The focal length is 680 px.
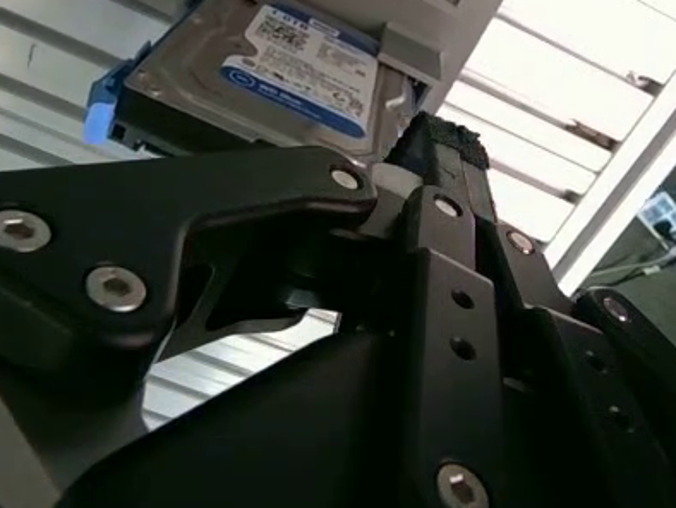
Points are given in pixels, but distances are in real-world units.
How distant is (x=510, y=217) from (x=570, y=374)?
0.339 meters

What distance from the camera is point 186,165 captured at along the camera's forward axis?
9.8 centimetres

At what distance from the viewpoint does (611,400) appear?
0.085 metres

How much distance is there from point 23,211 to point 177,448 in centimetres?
3.3

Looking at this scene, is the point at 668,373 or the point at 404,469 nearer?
the point at 404,469

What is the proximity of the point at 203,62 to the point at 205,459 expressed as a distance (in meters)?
0.204

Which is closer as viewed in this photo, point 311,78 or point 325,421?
point 325,421

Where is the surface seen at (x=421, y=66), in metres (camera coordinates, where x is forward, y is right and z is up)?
(0.324, 0.040, 0.091)

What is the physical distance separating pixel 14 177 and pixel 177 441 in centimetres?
3.8

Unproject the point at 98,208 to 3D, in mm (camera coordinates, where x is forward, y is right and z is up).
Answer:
(83, -28, 6)

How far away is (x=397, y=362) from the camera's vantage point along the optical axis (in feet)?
0.273

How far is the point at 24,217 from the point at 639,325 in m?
0.094

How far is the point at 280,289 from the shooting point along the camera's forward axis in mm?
109

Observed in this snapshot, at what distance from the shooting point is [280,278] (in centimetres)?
10.9

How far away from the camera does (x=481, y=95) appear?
0.369m

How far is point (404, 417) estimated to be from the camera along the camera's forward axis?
7.1 centimetres

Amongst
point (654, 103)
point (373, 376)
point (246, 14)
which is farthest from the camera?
point (654, 103)

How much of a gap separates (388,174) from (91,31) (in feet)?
0.981

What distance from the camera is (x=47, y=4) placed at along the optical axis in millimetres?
367

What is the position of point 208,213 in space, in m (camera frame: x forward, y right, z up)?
(0.091, -0.017, 0.005)

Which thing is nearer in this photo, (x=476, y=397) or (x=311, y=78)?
(x=476, y=397)

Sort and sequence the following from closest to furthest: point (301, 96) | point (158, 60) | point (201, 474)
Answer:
1. point (201, 474)
2. point (158, 60)
3. point (301, 96)

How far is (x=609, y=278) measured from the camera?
1466 millimetres
